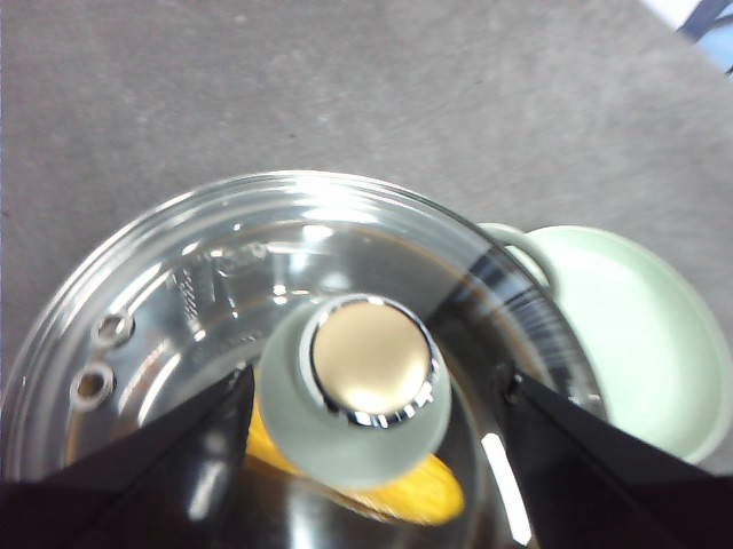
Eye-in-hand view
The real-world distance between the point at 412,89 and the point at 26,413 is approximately four hundred fifty-nine millimetres.
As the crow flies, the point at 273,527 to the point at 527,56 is five hundred sixty-eight millimetres.
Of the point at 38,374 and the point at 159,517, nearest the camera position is the point at 159,517.
